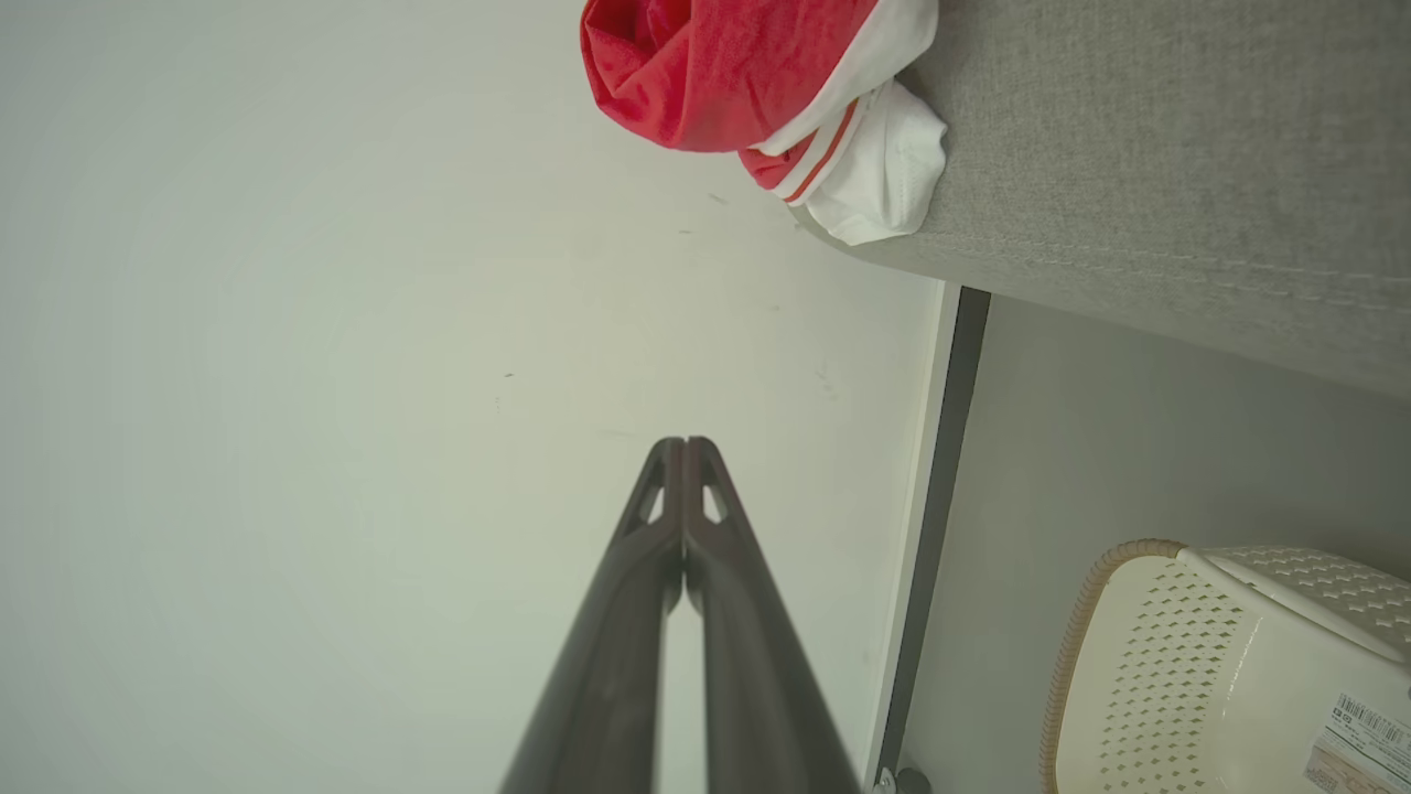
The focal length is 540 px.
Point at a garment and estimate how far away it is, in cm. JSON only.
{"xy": [752, 78], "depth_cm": 17.8}
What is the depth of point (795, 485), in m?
0.73
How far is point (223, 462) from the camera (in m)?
0.61
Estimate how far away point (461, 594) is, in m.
0.74
